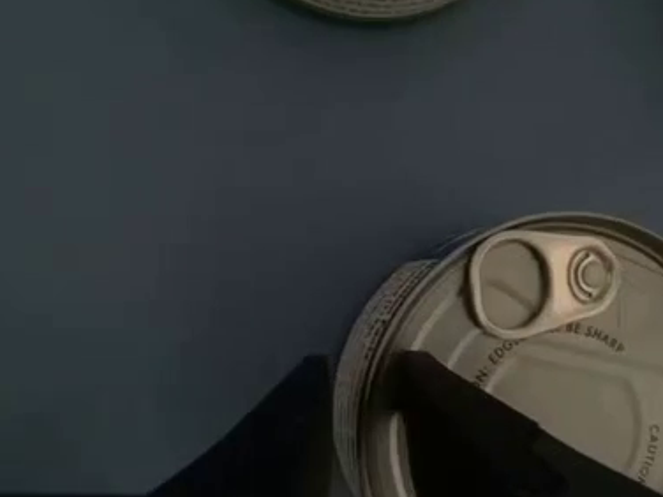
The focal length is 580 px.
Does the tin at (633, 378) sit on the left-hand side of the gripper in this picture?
no

